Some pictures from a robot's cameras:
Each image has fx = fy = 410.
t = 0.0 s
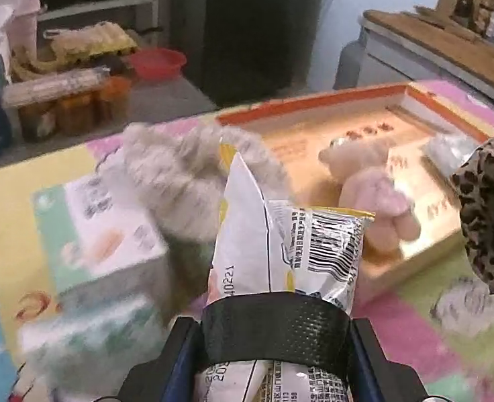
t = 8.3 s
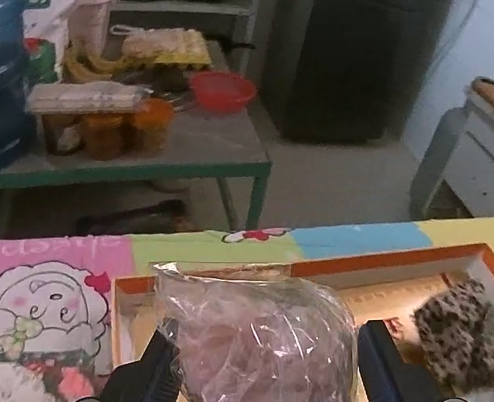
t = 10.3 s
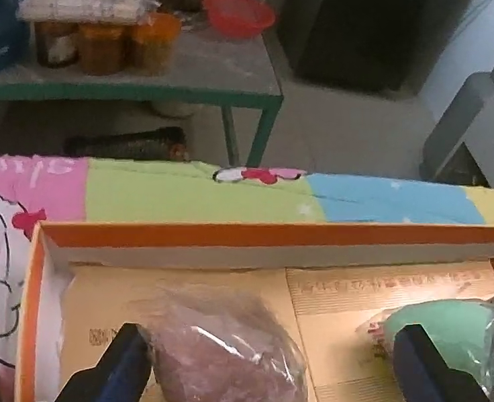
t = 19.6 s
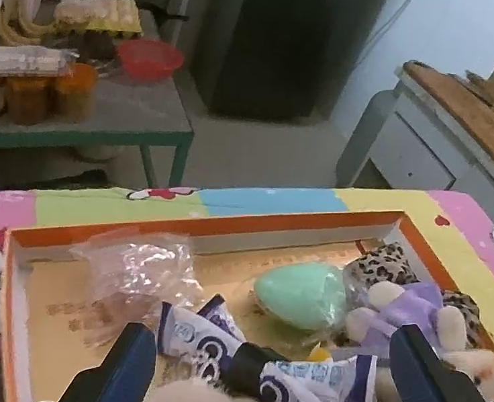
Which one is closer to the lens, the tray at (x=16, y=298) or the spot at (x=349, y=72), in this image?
tray at (x=16, y=298)
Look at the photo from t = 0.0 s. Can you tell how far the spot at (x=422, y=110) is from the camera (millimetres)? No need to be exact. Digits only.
514
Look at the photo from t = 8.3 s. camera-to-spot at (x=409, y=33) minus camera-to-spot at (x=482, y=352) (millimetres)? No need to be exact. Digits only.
1539
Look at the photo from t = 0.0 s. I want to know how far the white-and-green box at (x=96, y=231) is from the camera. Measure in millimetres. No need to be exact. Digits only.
224
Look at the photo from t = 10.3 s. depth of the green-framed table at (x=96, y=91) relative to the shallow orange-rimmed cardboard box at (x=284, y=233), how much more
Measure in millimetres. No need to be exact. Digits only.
556
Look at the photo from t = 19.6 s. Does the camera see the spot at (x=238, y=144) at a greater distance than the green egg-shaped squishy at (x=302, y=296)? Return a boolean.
True
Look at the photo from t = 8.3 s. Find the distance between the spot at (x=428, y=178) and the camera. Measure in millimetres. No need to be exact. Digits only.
1529
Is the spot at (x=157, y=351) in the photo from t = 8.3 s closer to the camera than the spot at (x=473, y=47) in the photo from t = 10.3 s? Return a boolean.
True
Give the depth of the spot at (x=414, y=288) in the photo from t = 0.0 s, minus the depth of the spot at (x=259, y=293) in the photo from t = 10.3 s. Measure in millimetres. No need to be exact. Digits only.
110
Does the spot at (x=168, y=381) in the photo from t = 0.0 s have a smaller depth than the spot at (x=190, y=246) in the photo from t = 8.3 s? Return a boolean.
True
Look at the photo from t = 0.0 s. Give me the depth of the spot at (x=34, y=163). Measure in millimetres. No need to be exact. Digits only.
380
